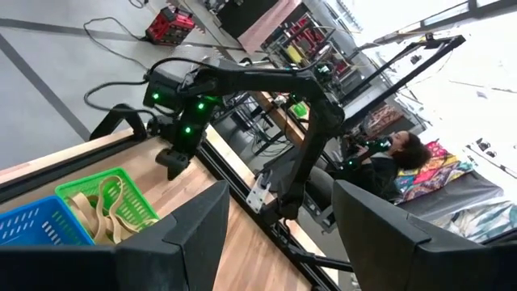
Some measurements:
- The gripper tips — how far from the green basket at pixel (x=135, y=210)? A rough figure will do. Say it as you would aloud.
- Four hundred twelve millimetres.
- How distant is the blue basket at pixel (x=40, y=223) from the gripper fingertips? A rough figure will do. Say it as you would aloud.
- Three hundred ninety millimetres.
